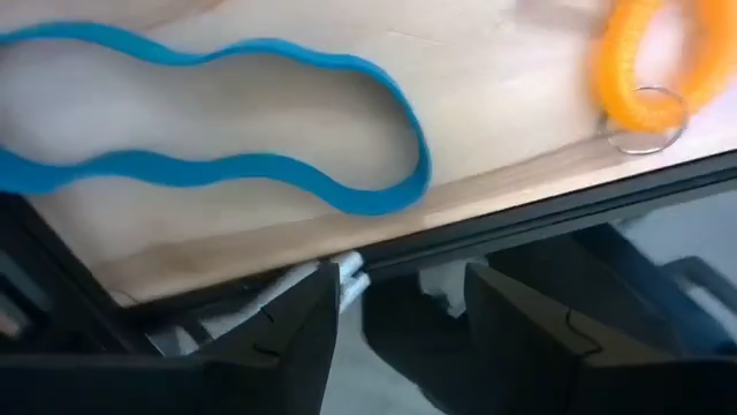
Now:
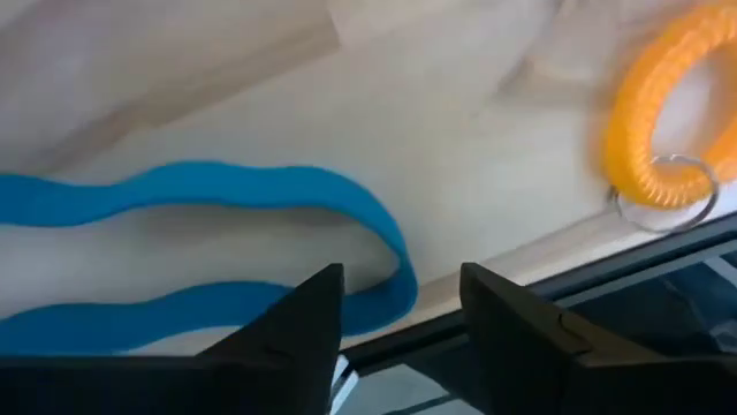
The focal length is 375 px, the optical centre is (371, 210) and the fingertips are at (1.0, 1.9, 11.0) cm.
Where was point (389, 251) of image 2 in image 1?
[412, 147]
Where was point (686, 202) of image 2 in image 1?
[663, 129]
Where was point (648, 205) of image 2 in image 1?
[632, 129]
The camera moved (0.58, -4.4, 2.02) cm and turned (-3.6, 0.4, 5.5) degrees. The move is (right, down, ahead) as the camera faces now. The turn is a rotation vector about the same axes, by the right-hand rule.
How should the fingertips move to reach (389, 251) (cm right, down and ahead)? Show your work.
Same point in image 1: (412, 147)
Lens distortion: small
Corrected for the turn = (412, 147) rotated by (3.6, -0.4, -5.5) degrees = (402, 119)
Disparity in y = 119 − 251 = -132 px
Pixels from centre = 119 − 210 = -91 px
Depth = (focal length × move down − pixels from centre × move ahead) / disparity = (375 × (-4.4) − (-91) × 2.02) / (-132) = (-1650 − (-183.82)) / (-132) = -1466.18 / (-132) = 11.1 cm
Right of the camera = (x − centre x) × depth / focal length = (389 − 371) × 11.1 / 375 = 0.5 cm
Down from the camera = (y − centre y) × depth / focal length = (251 − 210) × 11.1 / 375 = 1.2 cm
Offset = (right, down, depth) − fingertips = (0.5, 1.2, 11.1) − (1.0, 1.9, 11.0) = (-0.5, -0.7, 0.1) cm
Would closing now pinch that exact spot? yes
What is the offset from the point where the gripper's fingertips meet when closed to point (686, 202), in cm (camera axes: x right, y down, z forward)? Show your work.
Same point in image 1: (663, 129)
Lens distortion: small
Corrected for the turn = (663, 129) rotated by (3.6, -0.4, -5.5) degrees = (654, 76)
Disparity in y = 76 − 202 = -126 px
Pixels from centre = 76 − 210 = -134 px
Depth = (focal length × move down − pixels from centre × move ahead) / disparity = (375 × (-4.4) − (-134) × 2.02) / (-126) = (-1650 − (-270.68)) / (-126) = -1379.32 / (-126) = 10.9 cm
Right of the camera ≈ 9.3 cm
Down from the camera ≈ -0.3 cm
Offset = (right, down, depth) − fingertips = (9.3, -0.3, 10.9) − (1.0, 1.9, 11.0) = (8.3, -2.2, -0.1) cm
Would closing now pinch that exact spot? no
